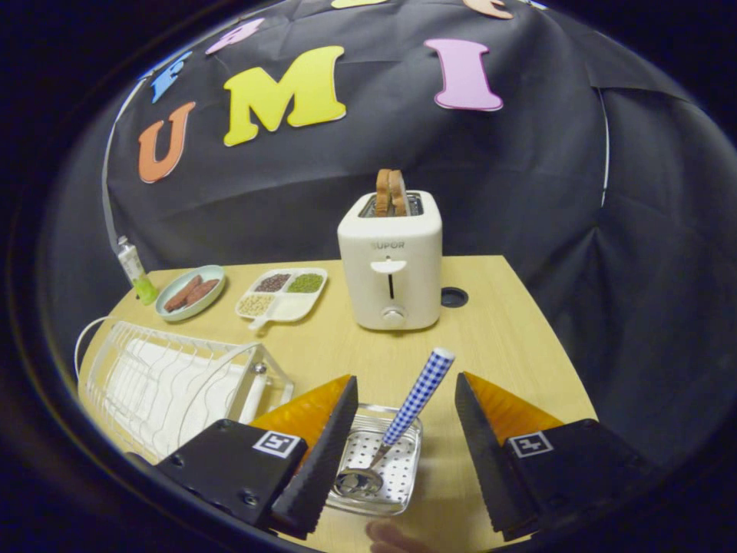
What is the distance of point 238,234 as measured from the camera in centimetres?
63.8

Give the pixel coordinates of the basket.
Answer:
(381,468)

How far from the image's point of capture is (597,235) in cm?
48.0

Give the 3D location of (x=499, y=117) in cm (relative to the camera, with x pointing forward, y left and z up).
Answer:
(39.5, -27.8, 43.3)

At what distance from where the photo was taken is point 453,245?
1.966ft

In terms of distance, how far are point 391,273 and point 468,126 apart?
0.46 metres

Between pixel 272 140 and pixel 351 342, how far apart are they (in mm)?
558

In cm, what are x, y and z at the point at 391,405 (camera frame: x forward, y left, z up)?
(22.5, -1.8, -15.5)

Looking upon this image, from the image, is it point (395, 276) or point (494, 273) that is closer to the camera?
point (395, 276)

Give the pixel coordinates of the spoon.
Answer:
[395,430]

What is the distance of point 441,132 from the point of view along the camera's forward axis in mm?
445

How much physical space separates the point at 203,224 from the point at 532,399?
0.87 m

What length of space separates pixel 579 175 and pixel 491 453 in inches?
29.05

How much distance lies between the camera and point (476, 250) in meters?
0.60

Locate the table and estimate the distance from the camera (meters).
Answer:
(495, 337), 0.288 meters

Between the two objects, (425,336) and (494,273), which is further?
(494,273)

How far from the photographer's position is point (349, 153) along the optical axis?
1.636ft

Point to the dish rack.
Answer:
[165, 376]

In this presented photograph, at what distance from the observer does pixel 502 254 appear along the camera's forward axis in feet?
1.94

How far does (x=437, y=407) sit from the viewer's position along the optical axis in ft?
0.71

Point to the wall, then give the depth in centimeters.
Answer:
[541, 184], 46.8 centimeters
